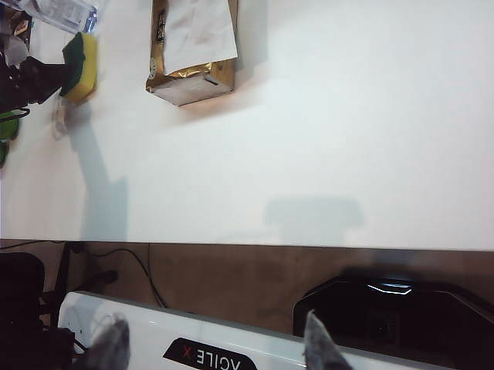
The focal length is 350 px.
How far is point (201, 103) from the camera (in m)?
0.442
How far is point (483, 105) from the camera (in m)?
0.256
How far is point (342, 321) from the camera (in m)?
0.979
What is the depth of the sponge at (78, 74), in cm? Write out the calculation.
Real size ~ 11.6 cm
Endpoints: (77, 102), (81, 33)
Size in the image = sqrt((81 - 77)**2 + (102 - 33)**2) = 69 px
Depth = focal length * real size / size in the image = 350 * 11.6 / 69 = 58.8 cm
